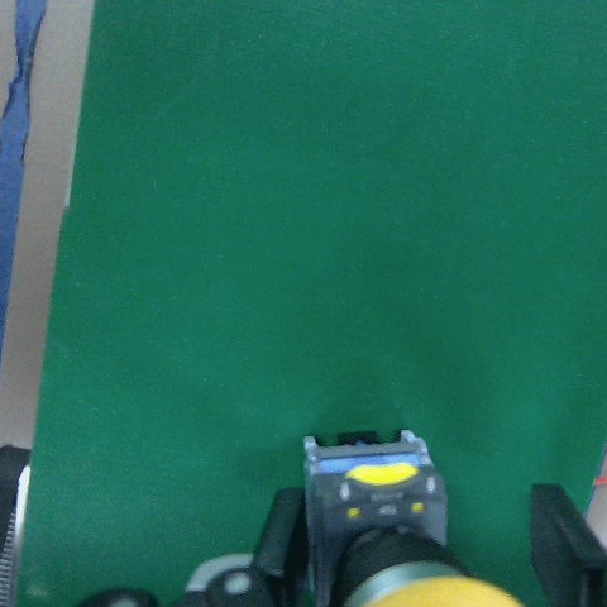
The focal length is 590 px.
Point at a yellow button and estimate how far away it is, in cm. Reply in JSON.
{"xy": [385, 474], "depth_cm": 13.6}
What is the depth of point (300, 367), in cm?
15.2
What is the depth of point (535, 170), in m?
0.148
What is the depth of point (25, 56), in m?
0.198
